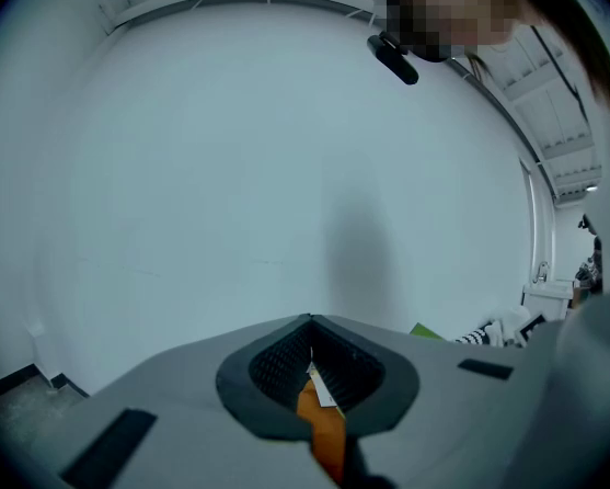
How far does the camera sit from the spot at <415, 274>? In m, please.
0.537 m
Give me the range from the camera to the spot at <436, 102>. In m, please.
0.573 m
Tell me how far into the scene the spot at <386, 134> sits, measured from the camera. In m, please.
0.516 m
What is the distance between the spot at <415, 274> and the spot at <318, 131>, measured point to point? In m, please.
0.615 m
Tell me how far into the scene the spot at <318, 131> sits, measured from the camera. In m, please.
0.474 m
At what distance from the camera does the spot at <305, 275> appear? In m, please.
0.475 m
